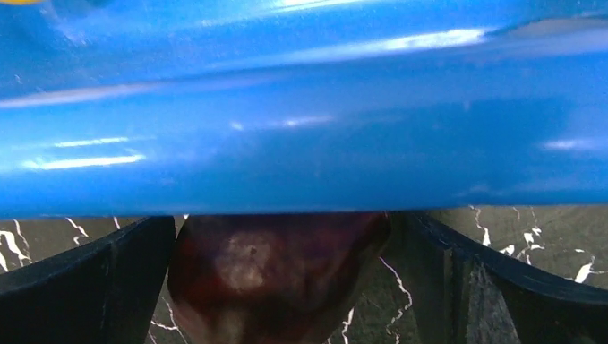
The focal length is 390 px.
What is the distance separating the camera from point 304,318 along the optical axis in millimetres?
123

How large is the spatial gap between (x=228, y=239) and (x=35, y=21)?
137 millimetres

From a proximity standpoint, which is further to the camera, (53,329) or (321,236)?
(321,236)

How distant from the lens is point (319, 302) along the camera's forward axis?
124mm

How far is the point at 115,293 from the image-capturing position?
10.4 centimetres

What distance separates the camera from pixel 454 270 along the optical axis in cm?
9.9

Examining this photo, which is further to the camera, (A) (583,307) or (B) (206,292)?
(B) (206,292)

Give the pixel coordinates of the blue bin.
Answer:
(303, 133)

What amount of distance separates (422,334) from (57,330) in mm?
101

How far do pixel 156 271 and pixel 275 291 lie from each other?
46 millimetres

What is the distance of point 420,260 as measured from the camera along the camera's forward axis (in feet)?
0.41

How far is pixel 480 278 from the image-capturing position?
0.09m

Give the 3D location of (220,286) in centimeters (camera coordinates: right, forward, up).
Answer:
(-2.5, 11.8, -3.5)

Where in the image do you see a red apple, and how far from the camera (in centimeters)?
(272, 291), 11.7 centimeters

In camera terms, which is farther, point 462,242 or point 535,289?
point 462,242

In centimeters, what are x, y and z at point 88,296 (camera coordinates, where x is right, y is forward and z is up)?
(-5.0, 9.0, -2.9)

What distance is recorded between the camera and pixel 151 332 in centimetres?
22.8

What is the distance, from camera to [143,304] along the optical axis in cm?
12.3

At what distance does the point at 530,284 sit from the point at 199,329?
9.5cm
